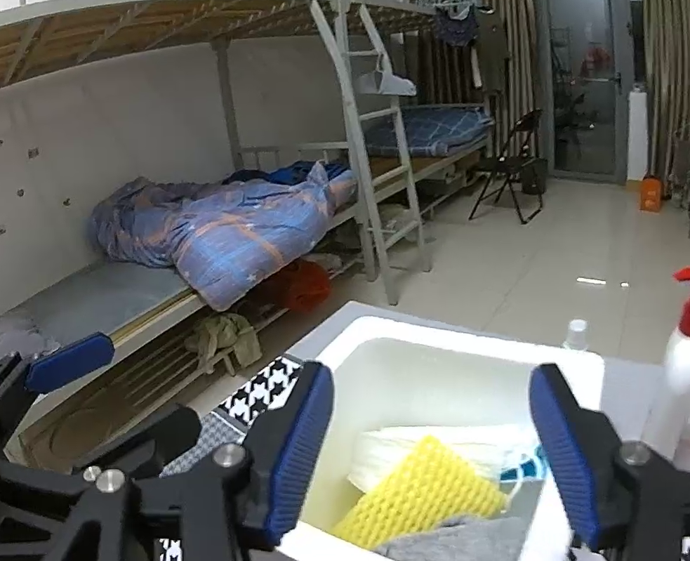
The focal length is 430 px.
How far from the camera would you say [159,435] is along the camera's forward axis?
0.14 meters

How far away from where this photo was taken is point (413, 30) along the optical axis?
3131 millimetres

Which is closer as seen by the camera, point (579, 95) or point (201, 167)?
point (201, 167)

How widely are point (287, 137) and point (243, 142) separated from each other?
0.38 metres

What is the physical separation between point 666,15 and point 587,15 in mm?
722

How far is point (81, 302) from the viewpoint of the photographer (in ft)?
5.04

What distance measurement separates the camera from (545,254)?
2.26 meters

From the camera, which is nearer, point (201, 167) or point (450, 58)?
point (201, 167)

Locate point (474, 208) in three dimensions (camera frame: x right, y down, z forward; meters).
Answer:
(0.923, -0.522, 2.976)

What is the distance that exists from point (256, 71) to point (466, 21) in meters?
1.44

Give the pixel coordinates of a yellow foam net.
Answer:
(421, 491)

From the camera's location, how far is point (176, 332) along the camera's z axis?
73.90 inches

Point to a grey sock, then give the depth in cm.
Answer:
[465,550], 20.5 cm

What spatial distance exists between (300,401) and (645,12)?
12.449ft

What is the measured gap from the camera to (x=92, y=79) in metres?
1.77

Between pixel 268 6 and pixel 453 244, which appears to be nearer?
pixel 268 6

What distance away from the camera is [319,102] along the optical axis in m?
3.06

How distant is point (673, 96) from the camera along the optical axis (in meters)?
2.38

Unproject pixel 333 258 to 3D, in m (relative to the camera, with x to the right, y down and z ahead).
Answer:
(-0.065, -0.116, 2.325)
